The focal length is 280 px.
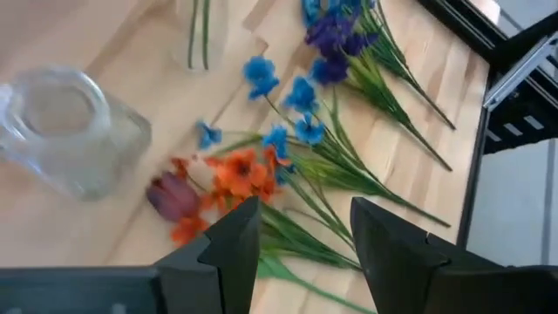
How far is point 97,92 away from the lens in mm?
152

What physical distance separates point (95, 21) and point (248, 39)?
0.529ft

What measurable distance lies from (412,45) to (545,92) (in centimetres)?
31.3

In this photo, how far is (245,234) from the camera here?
7.7cm

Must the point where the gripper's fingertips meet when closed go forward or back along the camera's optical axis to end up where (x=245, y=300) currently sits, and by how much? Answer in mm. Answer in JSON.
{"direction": "back", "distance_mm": 29}

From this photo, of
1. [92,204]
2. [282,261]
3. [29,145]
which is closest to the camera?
[29,145]

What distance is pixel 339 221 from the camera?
13.14 inches

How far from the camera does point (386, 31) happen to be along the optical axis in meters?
0.415

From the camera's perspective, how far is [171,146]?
11.15 inches

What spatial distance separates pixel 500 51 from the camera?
0.524 meters

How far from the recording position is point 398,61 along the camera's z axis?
0.423 metres

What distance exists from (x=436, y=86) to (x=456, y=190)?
6.77 inches

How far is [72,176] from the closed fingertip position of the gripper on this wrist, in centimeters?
14.4

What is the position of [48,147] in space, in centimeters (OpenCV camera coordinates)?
(-11.7, -0.6, 14.0)

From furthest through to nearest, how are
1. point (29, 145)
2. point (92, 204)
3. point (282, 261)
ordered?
point (282, 261) > point (92, 204) > point (29, 145)

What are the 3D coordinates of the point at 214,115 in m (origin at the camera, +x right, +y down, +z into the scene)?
(-0.073, -0.048, 0.308)

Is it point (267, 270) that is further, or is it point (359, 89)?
point (359, 89)

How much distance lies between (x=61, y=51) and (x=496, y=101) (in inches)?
25.16

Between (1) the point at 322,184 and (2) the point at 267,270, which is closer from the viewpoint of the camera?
(2) the point at 267,270

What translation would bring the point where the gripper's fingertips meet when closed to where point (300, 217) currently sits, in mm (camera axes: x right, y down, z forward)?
(11, 46, 207)

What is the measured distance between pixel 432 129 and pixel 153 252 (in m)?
0.414

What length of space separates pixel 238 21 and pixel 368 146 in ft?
0.758

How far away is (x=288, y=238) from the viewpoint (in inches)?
11.27

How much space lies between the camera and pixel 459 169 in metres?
0.433

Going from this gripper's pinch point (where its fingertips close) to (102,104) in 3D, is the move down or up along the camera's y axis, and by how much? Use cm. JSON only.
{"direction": "up", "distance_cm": 4.9}

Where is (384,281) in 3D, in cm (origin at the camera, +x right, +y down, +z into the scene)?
(2.9, 3.4, 7.9)
